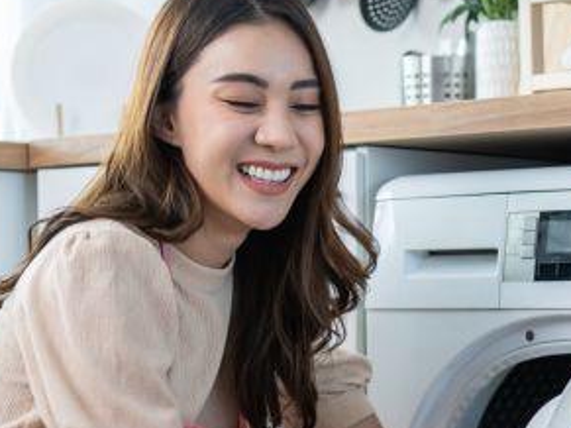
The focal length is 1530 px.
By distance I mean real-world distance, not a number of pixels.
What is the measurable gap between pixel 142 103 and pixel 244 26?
132 millimetres

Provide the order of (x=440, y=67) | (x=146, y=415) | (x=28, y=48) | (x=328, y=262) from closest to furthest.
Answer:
(x=146, y=415) < (x=328, y=262) < (x=440, y=67) < (x=28, y=48)

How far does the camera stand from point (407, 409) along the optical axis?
1.84 meters

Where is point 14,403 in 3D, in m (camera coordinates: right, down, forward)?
(-0.28, 0.20, 1.62)

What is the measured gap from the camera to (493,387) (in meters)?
1.83

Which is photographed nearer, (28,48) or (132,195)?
(132,195)

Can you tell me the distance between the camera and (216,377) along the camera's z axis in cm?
168

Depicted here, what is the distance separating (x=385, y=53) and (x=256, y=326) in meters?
1.16

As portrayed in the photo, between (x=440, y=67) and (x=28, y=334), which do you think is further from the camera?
(x=440, y=67)

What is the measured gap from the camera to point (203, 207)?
1626 millimetres

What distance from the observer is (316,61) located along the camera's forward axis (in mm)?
1635

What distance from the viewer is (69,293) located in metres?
1.48

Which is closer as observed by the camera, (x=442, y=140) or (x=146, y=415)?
(x=146, y=415)

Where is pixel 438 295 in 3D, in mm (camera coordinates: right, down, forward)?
(180, 96, 1801)

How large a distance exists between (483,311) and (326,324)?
0.19 metres

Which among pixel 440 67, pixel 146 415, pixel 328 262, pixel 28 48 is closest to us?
pixel 146 415

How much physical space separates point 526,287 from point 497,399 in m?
0.21

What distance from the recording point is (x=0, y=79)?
3303 millimetres

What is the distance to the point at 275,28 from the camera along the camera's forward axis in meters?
1.61

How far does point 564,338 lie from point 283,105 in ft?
1.34

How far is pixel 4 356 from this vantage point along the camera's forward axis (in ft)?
5.34

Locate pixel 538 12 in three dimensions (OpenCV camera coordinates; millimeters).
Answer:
(324, -258, 1954)

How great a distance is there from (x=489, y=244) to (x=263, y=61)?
0.35 m
